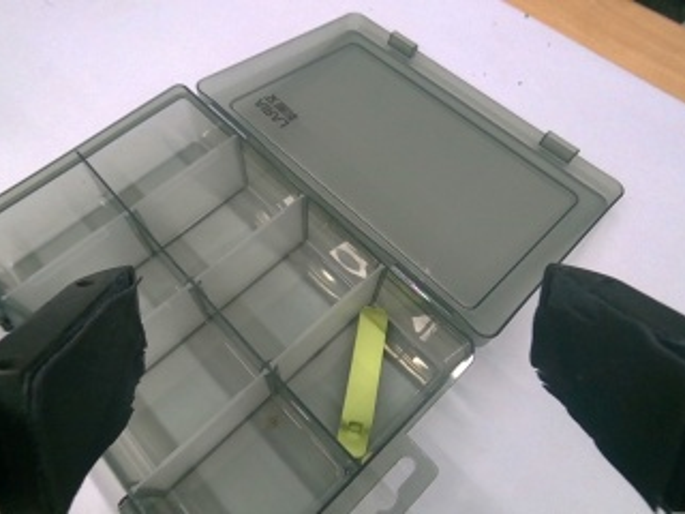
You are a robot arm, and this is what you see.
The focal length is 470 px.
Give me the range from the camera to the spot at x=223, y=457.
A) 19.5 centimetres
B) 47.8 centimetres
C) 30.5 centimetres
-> A
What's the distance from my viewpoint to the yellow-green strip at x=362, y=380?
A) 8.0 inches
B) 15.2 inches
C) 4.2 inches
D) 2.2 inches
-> A
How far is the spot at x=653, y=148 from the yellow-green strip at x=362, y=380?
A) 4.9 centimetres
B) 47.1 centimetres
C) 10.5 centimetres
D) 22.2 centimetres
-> D
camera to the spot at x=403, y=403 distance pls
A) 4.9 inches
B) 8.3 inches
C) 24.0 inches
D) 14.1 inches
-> B
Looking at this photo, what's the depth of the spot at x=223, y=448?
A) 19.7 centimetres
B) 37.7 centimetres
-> A
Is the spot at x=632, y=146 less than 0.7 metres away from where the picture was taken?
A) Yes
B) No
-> A
